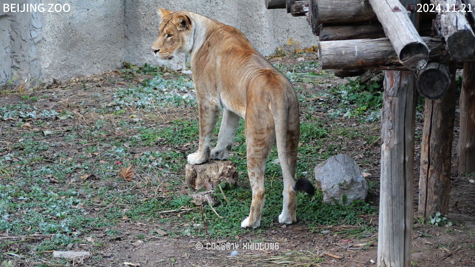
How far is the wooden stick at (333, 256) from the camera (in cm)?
784.0
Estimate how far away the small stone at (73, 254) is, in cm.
784.0
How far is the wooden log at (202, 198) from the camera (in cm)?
1010.9
